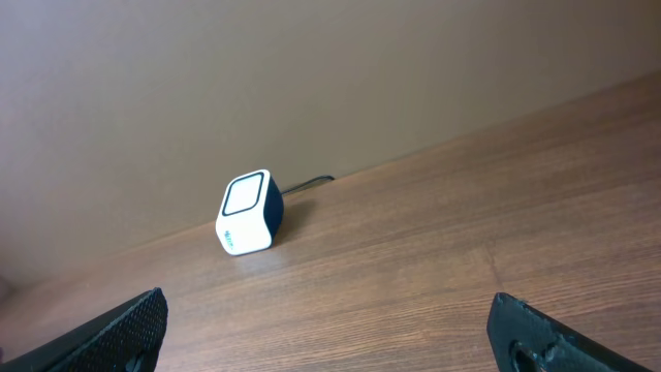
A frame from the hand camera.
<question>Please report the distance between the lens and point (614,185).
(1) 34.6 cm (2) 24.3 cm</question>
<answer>(1) 34.6 cm</answer>
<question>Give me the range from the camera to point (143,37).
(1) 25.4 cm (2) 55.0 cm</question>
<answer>(2) 55.0 cm</answer>
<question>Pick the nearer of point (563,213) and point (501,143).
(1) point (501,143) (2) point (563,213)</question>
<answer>(2) point (563,213)</answer>
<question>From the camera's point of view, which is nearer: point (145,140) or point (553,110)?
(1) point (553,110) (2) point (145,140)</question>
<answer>(1) point (553,110)</answer>
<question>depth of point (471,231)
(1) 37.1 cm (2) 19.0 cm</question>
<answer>(1) 37.1 cm</answer>
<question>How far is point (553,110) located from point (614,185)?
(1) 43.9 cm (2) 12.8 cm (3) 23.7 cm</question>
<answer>(3) 23.7 cm</answer>
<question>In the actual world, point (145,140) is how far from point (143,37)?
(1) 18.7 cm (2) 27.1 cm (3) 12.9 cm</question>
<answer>(1) 18.7 cm</answer>
